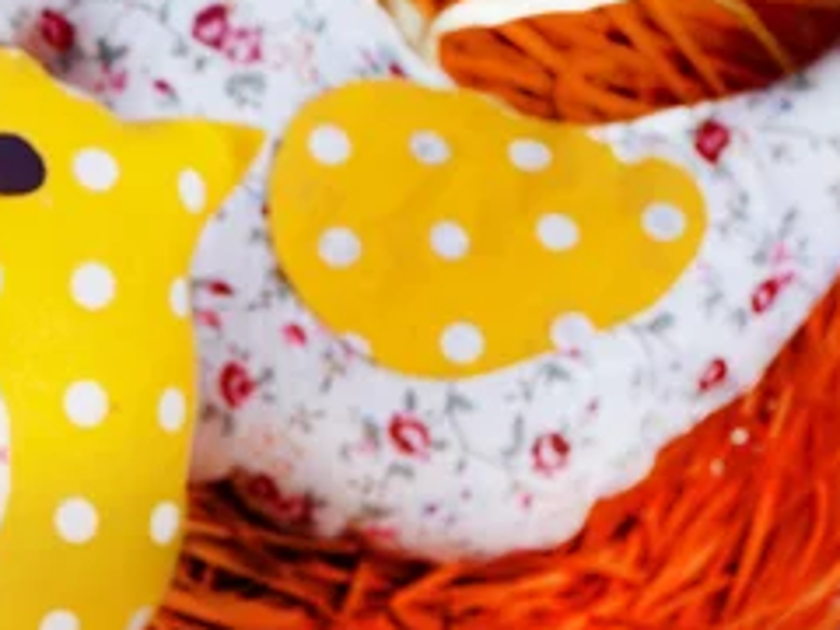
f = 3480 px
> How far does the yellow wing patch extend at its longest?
Approximately 84 mm
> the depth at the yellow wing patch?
Approximately 685 mm
